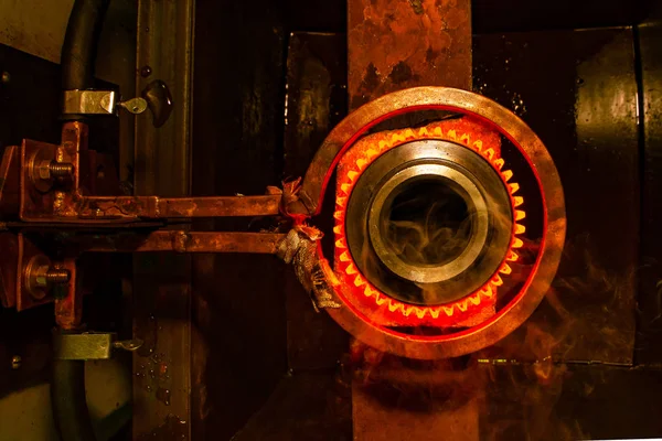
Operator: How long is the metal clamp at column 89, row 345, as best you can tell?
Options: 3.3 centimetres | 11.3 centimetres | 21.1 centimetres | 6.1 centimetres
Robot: 6.1 centimetres
